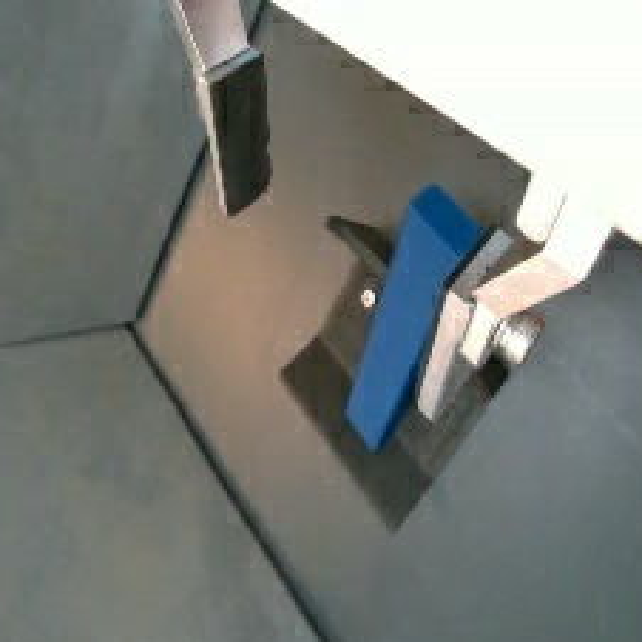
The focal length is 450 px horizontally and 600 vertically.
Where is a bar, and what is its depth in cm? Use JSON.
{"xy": [410, 316], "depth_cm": 23.0}
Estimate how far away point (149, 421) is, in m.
0.436
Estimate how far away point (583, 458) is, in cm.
27.1
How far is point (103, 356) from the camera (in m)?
0.461
